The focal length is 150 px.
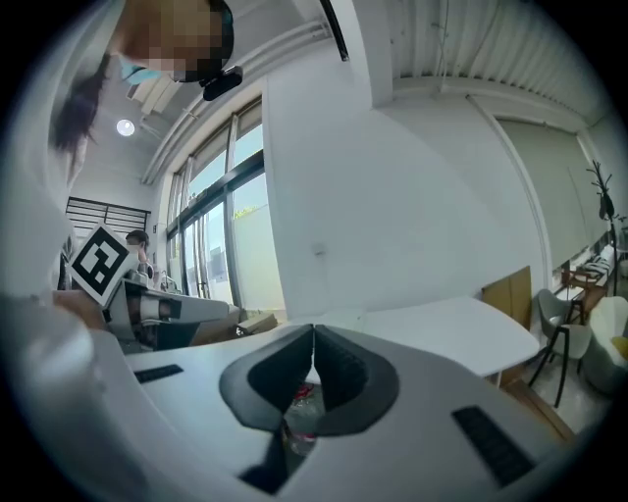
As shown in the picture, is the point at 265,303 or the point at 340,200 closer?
the point at 340,200

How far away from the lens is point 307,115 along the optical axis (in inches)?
49.32

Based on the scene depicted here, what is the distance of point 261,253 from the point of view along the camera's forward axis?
1717 millimetres

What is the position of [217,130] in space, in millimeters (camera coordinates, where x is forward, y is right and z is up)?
(2682, -2478, 3055)

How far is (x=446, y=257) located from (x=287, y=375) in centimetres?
113.5

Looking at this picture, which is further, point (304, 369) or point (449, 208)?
point (449, 208)

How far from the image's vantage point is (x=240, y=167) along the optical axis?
1.882 metres

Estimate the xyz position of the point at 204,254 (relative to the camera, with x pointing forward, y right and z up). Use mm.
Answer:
(2125, -1852, -42)

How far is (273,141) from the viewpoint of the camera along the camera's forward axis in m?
1.374

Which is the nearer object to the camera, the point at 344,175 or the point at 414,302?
the point at 414,302

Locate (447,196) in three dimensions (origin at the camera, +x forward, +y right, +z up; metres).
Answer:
(0.799, 0.931, 0.391)

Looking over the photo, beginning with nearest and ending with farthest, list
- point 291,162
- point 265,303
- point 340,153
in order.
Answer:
point 340,153, point 291,162, point 265,303

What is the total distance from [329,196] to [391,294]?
841 millimetres

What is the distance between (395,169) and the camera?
93.7 centimetres

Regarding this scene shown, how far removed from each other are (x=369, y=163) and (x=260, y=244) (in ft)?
4.722

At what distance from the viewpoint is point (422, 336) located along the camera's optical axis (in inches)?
16.73

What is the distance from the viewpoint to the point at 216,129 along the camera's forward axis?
104.34 inches

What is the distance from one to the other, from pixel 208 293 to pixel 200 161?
10.792ft

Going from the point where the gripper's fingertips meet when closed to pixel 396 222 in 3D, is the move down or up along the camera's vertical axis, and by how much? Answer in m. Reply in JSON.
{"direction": "up", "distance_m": 0.256}

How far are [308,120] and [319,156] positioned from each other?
0.561 meters

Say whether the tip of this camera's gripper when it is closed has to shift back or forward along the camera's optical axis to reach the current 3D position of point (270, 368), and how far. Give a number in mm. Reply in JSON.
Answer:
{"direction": "back", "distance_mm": 40}

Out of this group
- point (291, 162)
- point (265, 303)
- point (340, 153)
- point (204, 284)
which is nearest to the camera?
point (340, 153)

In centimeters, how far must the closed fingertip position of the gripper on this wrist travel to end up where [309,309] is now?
105.8

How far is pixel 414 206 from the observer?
88.3 centimetres

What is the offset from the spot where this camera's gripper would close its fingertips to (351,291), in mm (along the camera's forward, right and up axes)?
(887, 258, -225)

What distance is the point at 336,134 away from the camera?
112.1cm

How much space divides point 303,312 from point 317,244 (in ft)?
1.766
